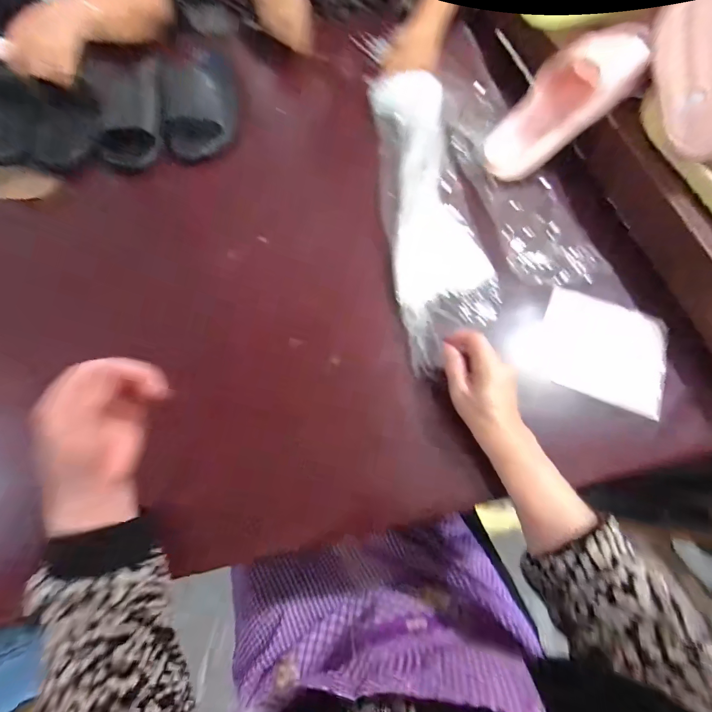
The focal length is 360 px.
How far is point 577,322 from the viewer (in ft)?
1.617

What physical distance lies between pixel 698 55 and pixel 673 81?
0.030 meters

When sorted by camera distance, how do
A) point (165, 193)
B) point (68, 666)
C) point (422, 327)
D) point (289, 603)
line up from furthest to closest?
point (165, 193), point (289, 603), point (422, 327), point (68, 666)

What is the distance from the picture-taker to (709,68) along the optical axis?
42.7cm

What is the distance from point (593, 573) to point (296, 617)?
1.226 feet

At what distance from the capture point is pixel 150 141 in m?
0.575

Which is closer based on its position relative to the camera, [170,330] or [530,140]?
[530,140]

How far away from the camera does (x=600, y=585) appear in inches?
11.92

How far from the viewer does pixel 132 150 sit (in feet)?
1.868

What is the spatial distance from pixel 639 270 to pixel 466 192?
0.262m

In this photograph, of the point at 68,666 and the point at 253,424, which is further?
the point at 253,424

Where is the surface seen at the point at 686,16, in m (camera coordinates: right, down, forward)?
(0.430, -0.442, 0.463)

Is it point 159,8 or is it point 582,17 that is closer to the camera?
point 582,17

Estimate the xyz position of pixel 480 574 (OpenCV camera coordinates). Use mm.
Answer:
(176, 308, 501)

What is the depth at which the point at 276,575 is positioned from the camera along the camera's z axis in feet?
1.718

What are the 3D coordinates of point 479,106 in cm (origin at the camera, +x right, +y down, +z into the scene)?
(20.5, -41.4, 59.1)

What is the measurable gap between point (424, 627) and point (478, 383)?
0.295 m

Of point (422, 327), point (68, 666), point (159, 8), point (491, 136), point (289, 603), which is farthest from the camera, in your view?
point (159, 8)

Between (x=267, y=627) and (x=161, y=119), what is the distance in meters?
0.779

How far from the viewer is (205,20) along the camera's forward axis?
2.407 feet

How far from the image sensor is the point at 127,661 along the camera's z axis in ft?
0.930

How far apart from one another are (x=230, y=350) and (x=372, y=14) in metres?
0.896

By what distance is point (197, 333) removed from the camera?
731 millimetres
